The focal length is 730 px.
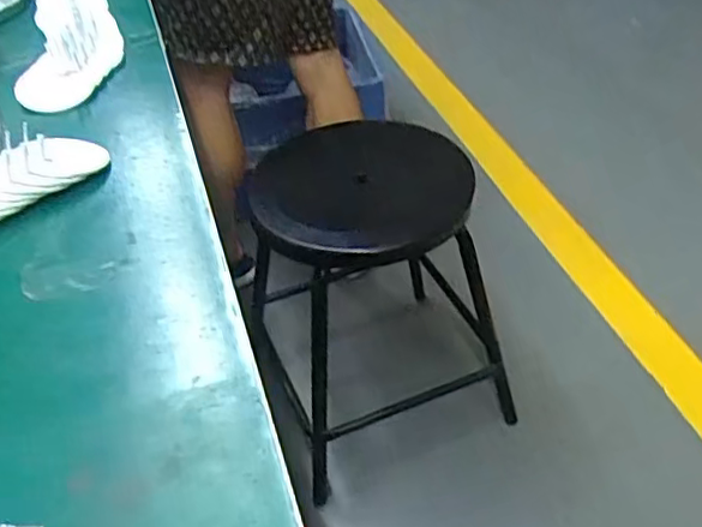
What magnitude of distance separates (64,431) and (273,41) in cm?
86.0

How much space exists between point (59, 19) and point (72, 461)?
45.8 centimetres

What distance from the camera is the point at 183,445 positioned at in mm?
355

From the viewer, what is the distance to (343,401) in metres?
1.186

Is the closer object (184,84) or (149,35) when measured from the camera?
(149,35)

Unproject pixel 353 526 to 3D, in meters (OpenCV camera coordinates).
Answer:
(0.003, 0.389, 1.065)

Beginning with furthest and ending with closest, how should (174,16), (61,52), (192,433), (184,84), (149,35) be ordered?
(184,84) → (174,16) → (149,35) → (61,52) → (192,433)

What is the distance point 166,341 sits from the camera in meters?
0.410

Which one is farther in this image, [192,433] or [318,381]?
[318,381]

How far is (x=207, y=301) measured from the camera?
42.7 centimetres

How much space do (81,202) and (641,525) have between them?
101.5 centimetres

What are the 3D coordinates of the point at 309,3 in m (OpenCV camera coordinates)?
(-0.065, -0.406, 1.175)

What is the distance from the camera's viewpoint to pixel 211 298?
1.409 ft

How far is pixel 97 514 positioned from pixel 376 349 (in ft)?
3.266

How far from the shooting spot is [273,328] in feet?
4.119

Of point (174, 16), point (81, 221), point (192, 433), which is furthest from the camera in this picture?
point (174, 16)

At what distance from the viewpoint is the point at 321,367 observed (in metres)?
1.232

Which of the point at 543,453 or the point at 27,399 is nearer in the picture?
the point at 27,399

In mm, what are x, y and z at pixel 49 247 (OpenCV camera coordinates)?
(-192, -9, 476)

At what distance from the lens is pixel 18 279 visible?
17.92 inches

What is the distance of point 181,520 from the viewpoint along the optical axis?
324 millimetres

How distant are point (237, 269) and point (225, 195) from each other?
19.0cm

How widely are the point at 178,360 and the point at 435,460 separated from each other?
84.7 cm
